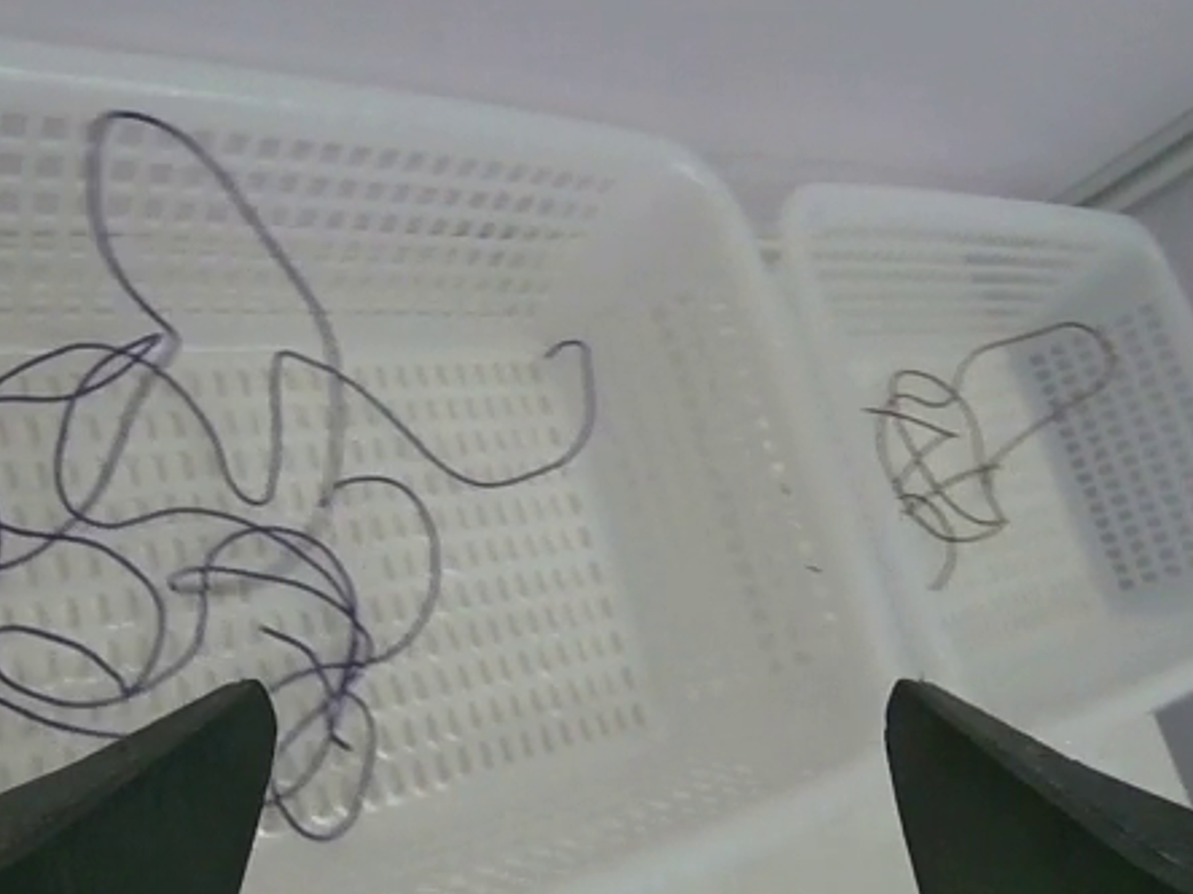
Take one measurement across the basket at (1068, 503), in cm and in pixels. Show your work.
True span ≈ 26.9 cm
Edge pixels: (948, 195), (1141, 710)
Apparent span = √((1141 - 948)² + (710 - 195)²) = 550 px
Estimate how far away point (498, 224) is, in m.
0.412
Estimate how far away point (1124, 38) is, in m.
0.501
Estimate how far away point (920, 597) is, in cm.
41.5
